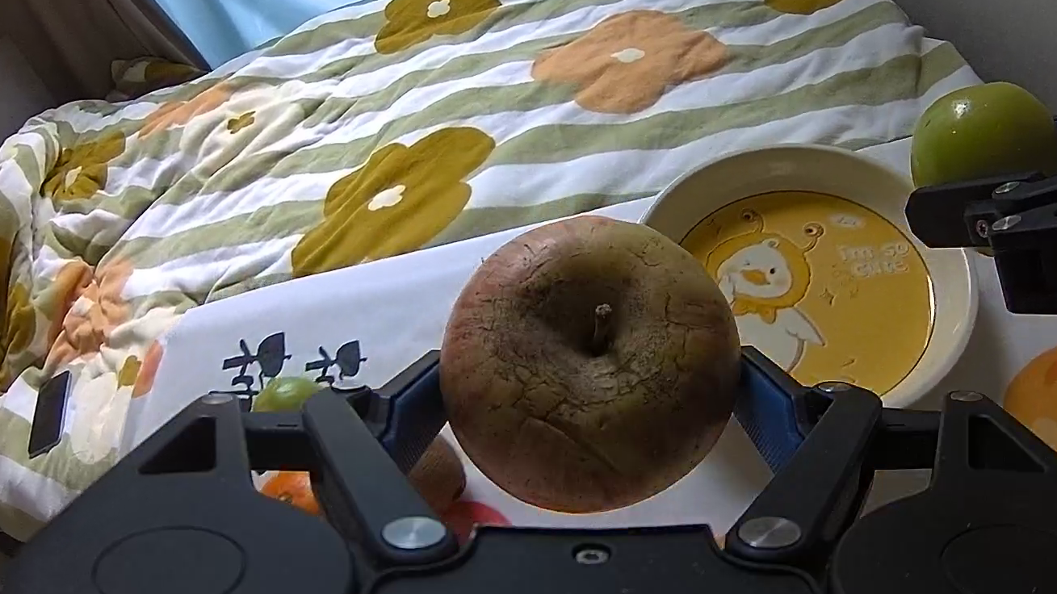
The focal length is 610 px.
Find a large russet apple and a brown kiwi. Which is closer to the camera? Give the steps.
Large russet apple: pixel (591, 362), depth ≈ 11.8 cm
Brown kiwi: pixel (442, 467), depth ≈ 27.2 cm
Compare the depths: 11.8 < 27.2
Closer: large russet apple
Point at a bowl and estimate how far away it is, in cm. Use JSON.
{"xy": [954, 302], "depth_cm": 28.4}
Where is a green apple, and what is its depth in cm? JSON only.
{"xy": [987, 140], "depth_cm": 14.5}
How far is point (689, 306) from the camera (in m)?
0.123
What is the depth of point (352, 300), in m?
0.395
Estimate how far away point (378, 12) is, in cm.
116.7
